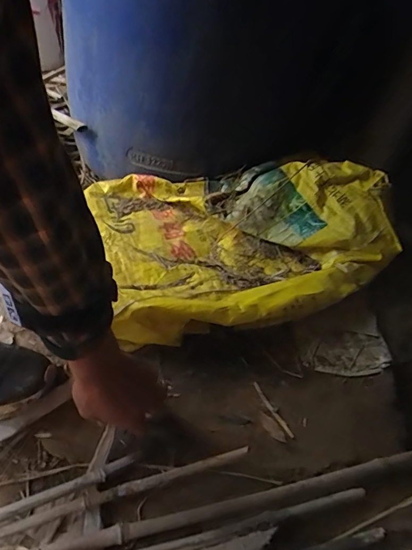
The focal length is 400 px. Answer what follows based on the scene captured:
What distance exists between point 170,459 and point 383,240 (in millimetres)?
515

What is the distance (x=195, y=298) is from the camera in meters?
0.604

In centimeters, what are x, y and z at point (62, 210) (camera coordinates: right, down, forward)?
(-9.5, -4.2, 26.3)

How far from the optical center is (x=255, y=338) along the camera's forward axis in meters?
0.634

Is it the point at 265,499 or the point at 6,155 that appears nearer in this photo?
the point at 6,155

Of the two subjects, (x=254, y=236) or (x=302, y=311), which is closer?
(x=302, y=311)

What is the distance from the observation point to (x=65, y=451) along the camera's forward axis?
0.505 m

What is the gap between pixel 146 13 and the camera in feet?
1.906

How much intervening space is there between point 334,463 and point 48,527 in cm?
35.4

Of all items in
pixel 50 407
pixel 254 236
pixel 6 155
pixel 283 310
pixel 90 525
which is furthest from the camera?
pixel 254 236

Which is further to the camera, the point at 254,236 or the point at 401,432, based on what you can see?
the point at 254,236

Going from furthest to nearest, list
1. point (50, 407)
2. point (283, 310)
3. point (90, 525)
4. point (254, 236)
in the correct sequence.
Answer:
1. point (254, 236)
2. point (283, 310)
3. point (50, 407)
4. point (90, 525)

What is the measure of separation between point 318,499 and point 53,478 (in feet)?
1.044

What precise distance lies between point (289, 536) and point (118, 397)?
9.87 inches

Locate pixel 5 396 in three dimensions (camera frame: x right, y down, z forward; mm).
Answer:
(-248, 149, 489)

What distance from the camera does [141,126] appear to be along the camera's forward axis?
2.285 ft

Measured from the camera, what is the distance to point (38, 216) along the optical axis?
0.251 metres

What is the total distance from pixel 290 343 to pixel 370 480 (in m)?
0.206

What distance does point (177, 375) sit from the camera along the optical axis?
0.591 m

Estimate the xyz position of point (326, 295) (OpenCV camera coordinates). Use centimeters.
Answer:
(18.7, 3.2, 63.3)

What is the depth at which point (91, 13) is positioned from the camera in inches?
24.65

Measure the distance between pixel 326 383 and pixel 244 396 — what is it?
127 millimetres

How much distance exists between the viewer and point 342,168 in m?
0.735
